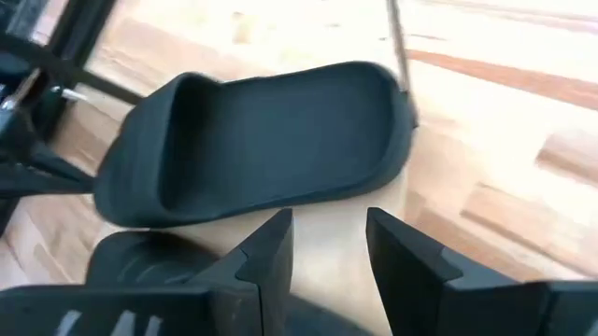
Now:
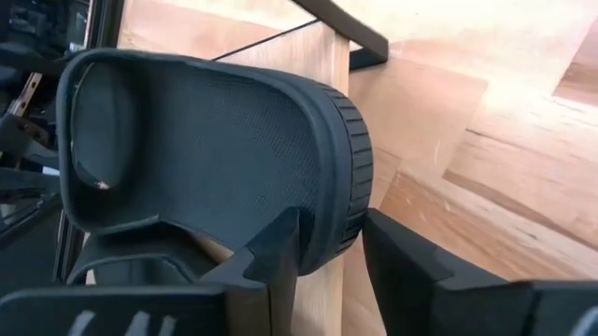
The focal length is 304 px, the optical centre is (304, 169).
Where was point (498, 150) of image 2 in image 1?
[499, 198]
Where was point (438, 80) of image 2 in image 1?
[456, 146]
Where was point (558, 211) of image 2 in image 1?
[539, 240]
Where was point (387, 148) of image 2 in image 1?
[416, 191]
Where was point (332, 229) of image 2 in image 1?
moved
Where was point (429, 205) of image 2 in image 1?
[449, 235]
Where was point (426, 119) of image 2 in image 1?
[447, 172]
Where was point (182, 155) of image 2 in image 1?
[251, 180]
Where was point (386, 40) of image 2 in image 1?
[417, 112]
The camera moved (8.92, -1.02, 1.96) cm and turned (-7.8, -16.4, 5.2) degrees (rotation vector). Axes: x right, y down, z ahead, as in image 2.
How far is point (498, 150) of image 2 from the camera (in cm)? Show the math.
Same point in image 1: (499, 198)
Lens distortion: small
With the camera's turn undone = (499, 198) rotated by (7.8, 16.4, -5.2) degrees = (655, 131)
Disparity in x = 655 − 498 = 157 px
Pixels from centre = 655 − 304 = 351 px
Depth = (focal length × move right − pixels from centre × move ahead) ÷ disparity = (304 × 8.92 − 351 × 1.96) ÷ 157 = (2711.68 − 687.96) ÷ 157 = 2023.72 ÷ 157 = 12.9 cm
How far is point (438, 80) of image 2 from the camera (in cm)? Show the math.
Same point in image 1: (456, 146)
Lens distortion: small
With the camera's turn undone = (456, 146) rotated by (7.8, 16.4, -5.2) degrees = (588, 71)
Disparity in x = 588 − 438 = 150 px
Pixels from centre = 588 − 304 = 284 px
Depth = (focal length × move right − pixels from centre × move ahead) ÷ disparity = (304 × 8.92 − 284 × 1.96) ÷ 150 = (2711.68 − 556.64) ÷ 150 = 2155.04 ÷ 150 = 14.4 cm
